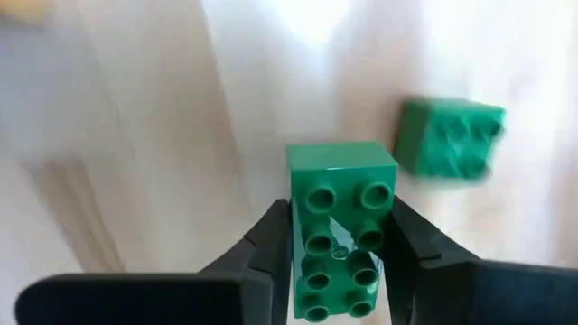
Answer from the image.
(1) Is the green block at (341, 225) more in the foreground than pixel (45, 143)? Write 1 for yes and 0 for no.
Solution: 1
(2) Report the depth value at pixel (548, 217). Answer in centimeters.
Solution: Somewhere near 16.0 cm.
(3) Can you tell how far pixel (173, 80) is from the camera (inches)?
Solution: I'd say 4.5 in.
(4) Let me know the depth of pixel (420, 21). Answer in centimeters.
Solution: It's 11.6 cm away.
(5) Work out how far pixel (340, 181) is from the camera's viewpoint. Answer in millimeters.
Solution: Pixel (340, 181) sits about 81 mm away.
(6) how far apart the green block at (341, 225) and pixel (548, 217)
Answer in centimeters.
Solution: ~14.7 cm
